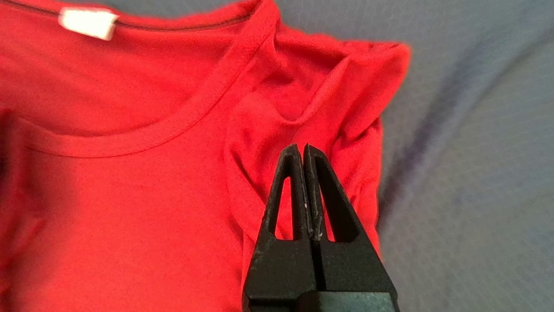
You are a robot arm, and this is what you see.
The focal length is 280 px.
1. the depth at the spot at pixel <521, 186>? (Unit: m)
~0.196m
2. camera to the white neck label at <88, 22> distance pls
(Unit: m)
~0.174m
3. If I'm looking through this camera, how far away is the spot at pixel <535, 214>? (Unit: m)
~0.195m
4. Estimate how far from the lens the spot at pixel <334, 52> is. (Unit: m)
~0.173m
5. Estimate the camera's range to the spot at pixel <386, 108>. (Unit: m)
~0.192m
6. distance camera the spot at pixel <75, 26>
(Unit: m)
~0.173m
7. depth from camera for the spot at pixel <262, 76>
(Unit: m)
~0.178m
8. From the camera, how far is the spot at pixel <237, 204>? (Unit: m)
~0.165m
